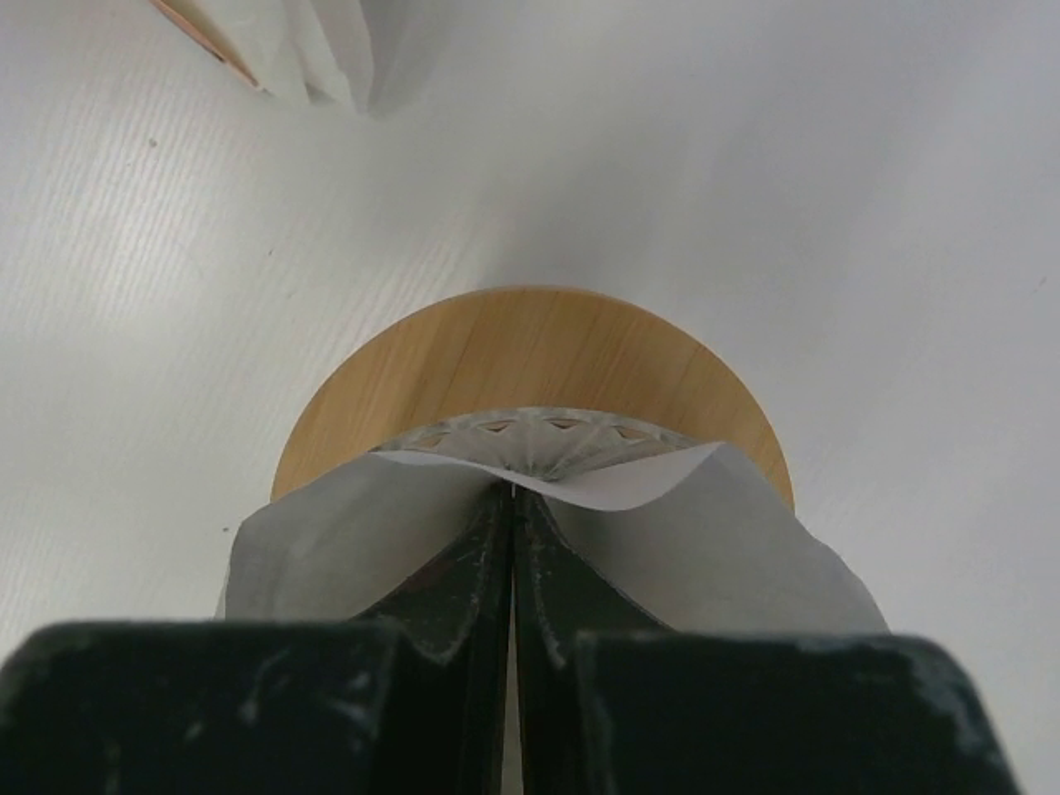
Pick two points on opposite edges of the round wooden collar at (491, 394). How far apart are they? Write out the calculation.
Physical span ~ 9.3 cm
Edge pixels: (316, 393), (752, 397)
Apparent span = sqrt((752 - 316)**2 + (397 - 393)**2) = 436 px
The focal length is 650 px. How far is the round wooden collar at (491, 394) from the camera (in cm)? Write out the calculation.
Depth = focal length * physical span / apparent span = 650 * 9.3 / 436 = 13.9 cm
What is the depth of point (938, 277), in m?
0.277
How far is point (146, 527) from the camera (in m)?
0.298
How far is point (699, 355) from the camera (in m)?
0.137
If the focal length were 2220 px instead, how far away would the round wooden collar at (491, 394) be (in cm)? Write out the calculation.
Depth = focal length * physical span / apparent span = 2220 * 9.3 / 436 = 47.4 cm
